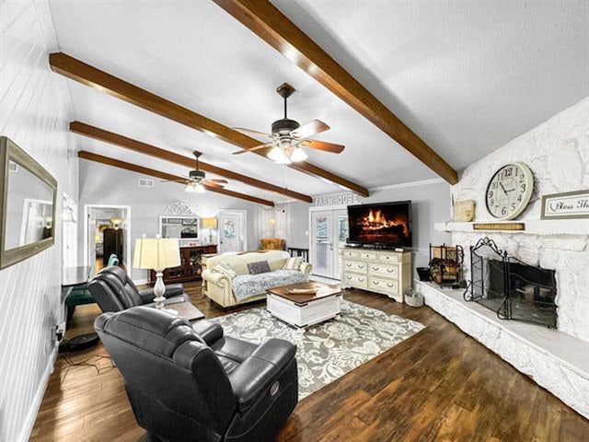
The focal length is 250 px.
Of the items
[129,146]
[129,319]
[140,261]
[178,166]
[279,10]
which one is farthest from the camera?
[178,166]

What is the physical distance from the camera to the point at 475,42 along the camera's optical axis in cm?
176

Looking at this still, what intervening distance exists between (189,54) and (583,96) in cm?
355

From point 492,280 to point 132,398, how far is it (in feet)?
14.2

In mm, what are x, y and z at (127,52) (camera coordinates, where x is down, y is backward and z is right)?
(-1613, -2391, -1596)

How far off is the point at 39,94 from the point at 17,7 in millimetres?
831

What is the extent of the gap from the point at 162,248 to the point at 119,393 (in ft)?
4.54

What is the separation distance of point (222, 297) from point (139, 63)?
357cm

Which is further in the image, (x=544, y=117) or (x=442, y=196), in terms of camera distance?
(x=442, y=196)

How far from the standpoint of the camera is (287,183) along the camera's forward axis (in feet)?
22.3

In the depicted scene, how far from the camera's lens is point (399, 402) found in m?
2.17

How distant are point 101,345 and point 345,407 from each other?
10.5 ft

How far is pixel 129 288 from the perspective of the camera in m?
3.21

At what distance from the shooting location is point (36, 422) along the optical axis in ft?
6.57

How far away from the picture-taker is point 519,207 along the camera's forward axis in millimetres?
2957

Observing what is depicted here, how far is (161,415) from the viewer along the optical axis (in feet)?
5.24

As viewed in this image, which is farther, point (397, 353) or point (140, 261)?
point (397, 353)

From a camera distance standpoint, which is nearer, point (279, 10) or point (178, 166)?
point (279, 10)

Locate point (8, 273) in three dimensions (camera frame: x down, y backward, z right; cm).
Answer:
(32, -153, -175)

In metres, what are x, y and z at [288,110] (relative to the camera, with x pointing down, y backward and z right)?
(-1.36, -3.07, -0.07)

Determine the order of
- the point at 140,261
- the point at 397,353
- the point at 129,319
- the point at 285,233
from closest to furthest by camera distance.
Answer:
1. the point at 129,319
2. the point at 140,261
3. the point at 397,353
4. the point at 285,233

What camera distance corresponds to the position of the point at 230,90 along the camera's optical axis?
2.79 metres

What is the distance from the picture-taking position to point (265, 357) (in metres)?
1.75
